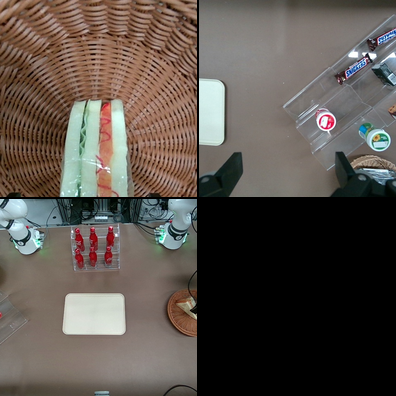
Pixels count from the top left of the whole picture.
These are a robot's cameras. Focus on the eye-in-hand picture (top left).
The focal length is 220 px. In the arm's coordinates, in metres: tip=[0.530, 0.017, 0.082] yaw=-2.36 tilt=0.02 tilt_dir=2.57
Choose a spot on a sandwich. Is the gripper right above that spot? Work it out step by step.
Sandwich: pixel (96, 186)
Spot straight below the gripper: (86, 196)
Gap right in the picture ≈ 0.008 m
Gap up in the picture ≈ 0.009 m
Picture right, in the arm's axes = (cos(yaw), sin(yaw)) = (cos(-2.36), sin(-2.36)) = (-0.710, -0.704)
Picture up, in the arm's axes = (-sin(yaw), cos(yaw)) = (0.704, -0.710)
Move = gap right · picture right + gap up · picture up = 0.008 · (-0.710, -0.704) + 0.009 · (0.704, -0.710) = (0.001, -0.012) m
New position = tip + move = (0.530, 0.017) + (0.001, -0.012) = (0.531, 0.005) m
Length of the move = √(0.001² + (-0.012)²) = 0.012 m
Lined up (within 0.02 m)? 0.012 < 0.02, so yes
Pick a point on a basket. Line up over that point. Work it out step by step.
Basket: pixel (190, 91)
Spot straight below the gripper: (86, 196)
Gap right in the picture ≈ 0.105 m
Gap up in the picture ≈ 0.076 m
Picture right, in the arm's axes = (cos(yaw), sin(yaw)) = (cos(-2.36), sin(-2.36)) = (-0.710, -0.704)
Picture up, in the arm's axes = (-sin(yaw), cos(yaw)) = (0.704, -0.710)
Move = gap right · picture right + gap up · picture up = 0.105 · (-0.710, -0.704) + 0.076 · (0.704, -0.710) = (-0.021, -0.128) m
New position = tip + move = (0.530, 0.017) + (-0.021, -0.128) = (0.509, -0.111) m
Length of the move = √((-0.021)² + (-0.128)²) = 0.130 m
Lined up before moving (within 0.02 m)? 0.130 ≥ 0.02, so no
